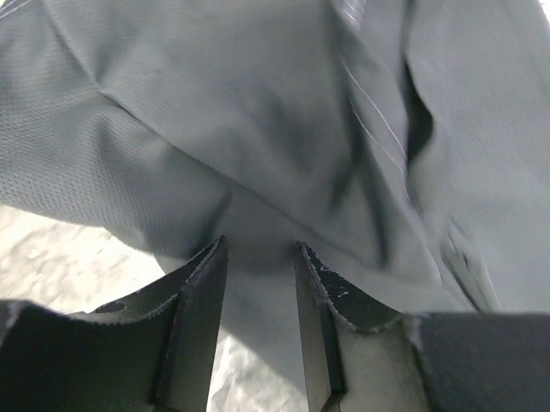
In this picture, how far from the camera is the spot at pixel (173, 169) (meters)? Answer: That's 0.143 meters.
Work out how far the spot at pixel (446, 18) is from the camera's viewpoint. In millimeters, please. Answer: Around 143 millimeters.
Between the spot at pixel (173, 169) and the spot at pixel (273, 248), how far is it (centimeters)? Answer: Roughly 5.7 centimeters in a straight line.
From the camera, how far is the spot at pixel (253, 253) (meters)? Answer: Depth: 0.156 meters.
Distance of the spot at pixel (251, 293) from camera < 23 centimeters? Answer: Yes.
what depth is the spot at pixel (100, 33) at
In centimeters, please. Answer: Roughly 12.7 centimeters.
